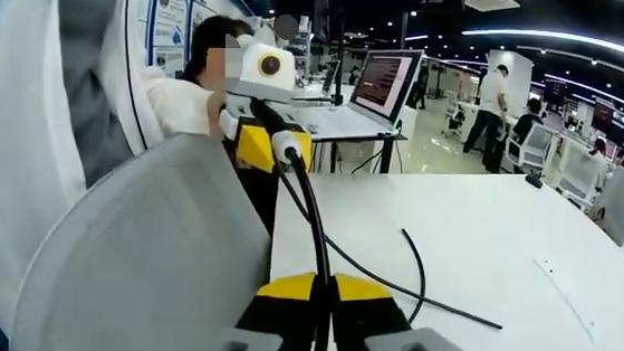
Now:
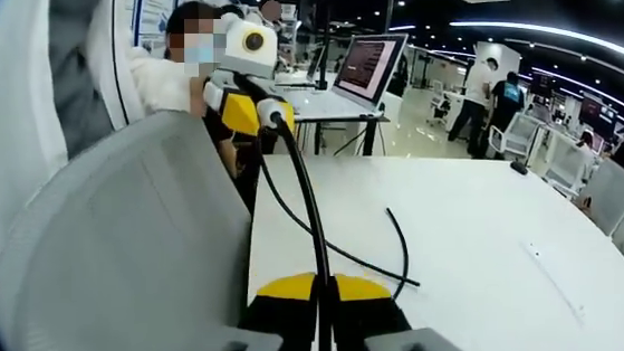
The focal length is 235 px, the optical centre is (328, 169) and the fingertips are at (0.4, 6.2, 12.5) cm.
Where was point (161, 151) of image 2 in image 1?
[181, 175]
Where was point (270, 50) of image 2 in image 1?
[287, 74]
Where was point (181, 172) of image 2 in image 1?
[201, 196]
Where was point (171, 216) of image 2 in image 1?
[192, 240]
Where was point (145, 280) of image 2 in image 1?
[166, 302]
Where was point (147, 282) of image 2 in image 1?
[169, 304]
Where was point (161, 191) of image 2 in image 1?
[182, 216]
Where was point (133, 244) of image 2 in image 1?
[154, 268]
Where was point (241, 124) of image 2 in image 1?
[256, 159]
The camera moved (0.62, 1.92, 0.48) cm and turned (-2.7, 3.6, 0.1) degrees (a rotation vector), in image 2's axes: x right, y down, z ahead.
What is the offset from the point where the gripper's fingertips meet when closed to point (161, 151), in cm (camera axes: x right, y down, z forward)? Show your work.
Same point in image 1: (181, 175)
Lens distortion: too large to triangulate
Estimated depth ≈ 24.7 cm
Right of the camera ≈ -21.6 cm
Down from the camera ≈ -2.3 cm
From the fingertips = (right, down, depth) - fingertips = (-21.6, -2.3, 24.7) - (0.4, 6.2, 12.5) = (-22.0, -8.5, 12.2) cm
Is that point where the fingertips would close? no
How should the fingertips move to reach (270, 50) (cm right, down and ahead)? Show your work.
Same point in image 1: (287, 74)
Lens distortion: too large to triangulate
Estimated depth ≈ 25.8 cm
Right of the camera ≈ -7.2 cm
Down from the camera ≈ -14.6 cm
From the fingertips = (right, down, depth) - fingertips = (-7.2, -14.6, 25.8) - (0.4, 6.2, 12.5) = (-7.6, -20.8, 13.3) cm
Is that point where the fingertips would close? no
